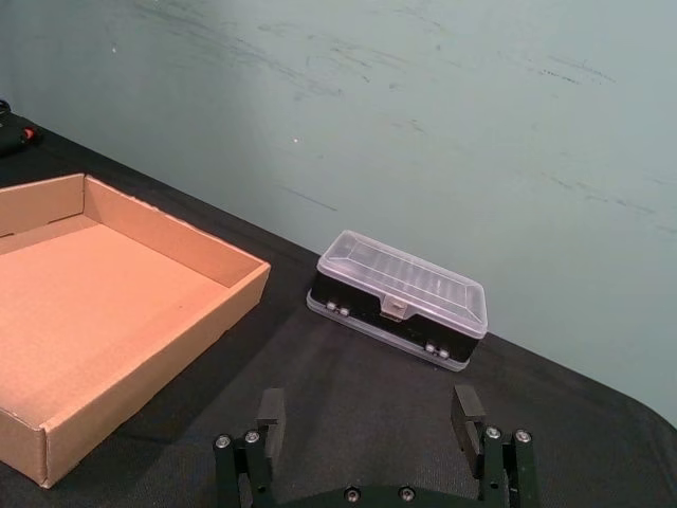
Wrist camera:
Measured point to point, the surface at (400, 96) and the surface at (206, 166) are 39.4 cm apart.
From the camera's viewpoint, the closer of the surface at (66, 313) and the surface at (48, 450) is the surface at (48, 450).
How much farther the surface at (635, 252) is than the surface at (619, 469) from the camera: 27.2 cm.
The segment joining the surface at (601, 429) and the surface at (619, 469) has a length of 4.1 cm.
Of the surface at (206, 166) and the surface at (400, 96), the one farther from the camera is the surface at (206, 166).
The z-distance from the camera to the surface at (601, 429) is 36.7 cm.
